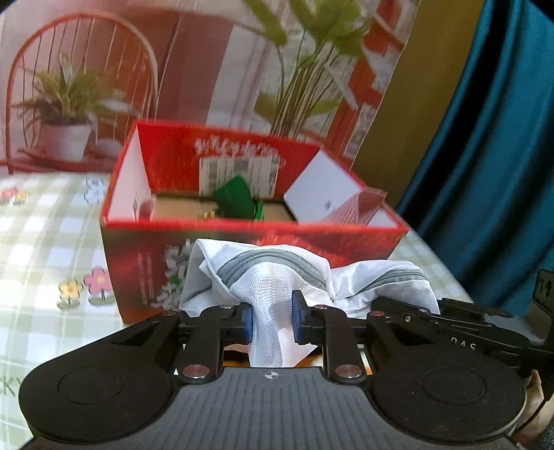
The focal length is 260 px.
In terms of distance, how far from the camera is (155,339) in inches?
2.85

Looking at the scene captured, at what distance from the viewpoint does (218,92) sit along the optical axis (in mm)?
435

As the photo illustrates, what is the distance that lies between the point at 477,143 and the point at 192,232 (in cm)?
74.2

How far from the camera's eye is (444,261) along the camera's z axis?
0.550m

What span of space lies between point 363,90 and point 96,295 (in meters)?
0.615

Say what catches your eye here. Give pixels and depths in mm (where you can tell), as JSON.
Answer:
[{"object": "grey zipper", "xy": [272, 255]}, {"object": "pink knitted cloth", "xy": [360, 208], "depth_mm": 284}]

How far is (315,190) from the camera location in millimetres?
383

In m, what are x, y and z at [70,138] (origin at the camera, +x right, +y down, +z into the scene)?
(-0.420, -0.201, 0.387)

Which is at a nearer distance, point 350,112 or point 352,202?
point 352,202

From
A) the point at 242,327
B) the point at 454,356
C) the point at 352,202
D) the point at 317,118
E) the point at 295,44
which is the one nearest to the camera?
the point at 454,356

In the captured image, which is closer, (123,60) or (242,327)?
(242,327)

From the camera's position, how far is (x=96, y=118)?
0.387 m

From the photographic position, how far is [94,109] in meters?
0.373

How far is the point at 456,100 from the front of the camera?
0.547 metres

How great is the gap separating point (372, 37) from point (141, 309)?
0.627m

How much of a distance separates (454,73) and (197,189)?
779 mm

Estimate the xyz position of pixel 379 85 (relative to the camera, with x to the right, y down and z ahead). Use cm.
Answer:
(24.7, -34.8, 49.2)

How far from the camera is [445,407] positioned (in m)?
0.039
